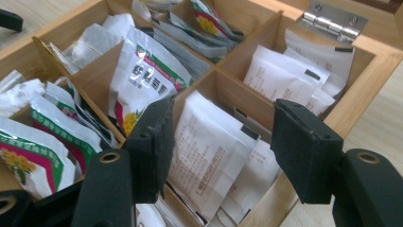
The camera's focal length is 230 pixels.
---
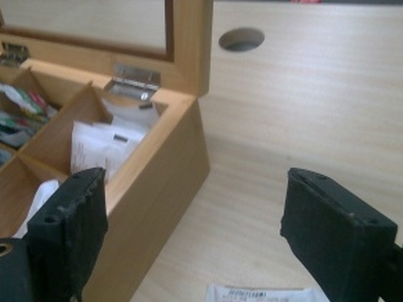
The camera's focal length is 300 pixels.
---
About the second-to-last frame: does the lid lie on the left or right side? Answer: right
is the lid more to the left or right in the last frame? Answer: left
